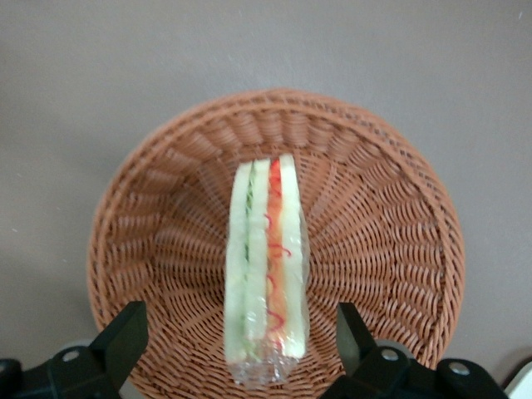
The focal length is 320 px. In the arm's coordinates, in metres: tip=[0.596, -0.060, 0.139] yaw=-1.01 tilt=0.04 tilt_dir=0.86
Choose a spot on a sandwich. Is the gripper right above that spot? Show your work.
Sandwich: pixel (268, 266)
Where the gripper would land: (248, 285)
Gap right in the image: about 0.013 m
Gap up in the image: about 0.009 m
Image right, in the arm's axes = (cos(yaw), sin(yaw)) = (cos(-1.01), sin(-1.01)) = (0.532, -0.847)
Image up, in the arm's axes = (-sin(yaw), cos(yaw)) = (0.847, 0.532)
Move = gap right * image right + gap up * image up = 0.013 * (0.532, -0.847) + 0.009 * (0.847, 0.532) = (0.015, -0.006) m
New position = tip + move = (0.596, -0.060) + (0.015, -0.006) = (0.611, -0.066) m
Length of the move = sqrt(0.015^2 + (-0.006)^2) = 0.016 m
Lined up (within 0.02 m)? 0.016 < 0.02, so yes
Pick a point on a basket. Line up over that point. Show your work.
Basket: pixel (374, 200)
Where the gripper would land: (248, 285)
Gap right in the image: about 0.105 m
Gap up in the image: about 0.038 m
Image right, in the arm's axes = (cos(yaw), sin(yaw)) = (cos(-1.01), sin(-1.01)) = (0.532, -0.847)
Image up, in the arm's axes = (-sin(yaw), cos(yaw)) = (0.847, 0.532)
Move = gap right * image right + gap up * image up = 0.105 * (0.532, -0.847) + 0.038 * (0.847, 0.532) = (0.088, -0.069) m
New position = tip + move = (0.596, -0.060) + (0.088, -0.069) = (0.684, -0.129) m
Length of the move = sqrt(0.088^2 + (-0.069)^2) = 0.112 m
Lined up to begin with (within 0.02 m)? 0.112 >= 0.02, so no
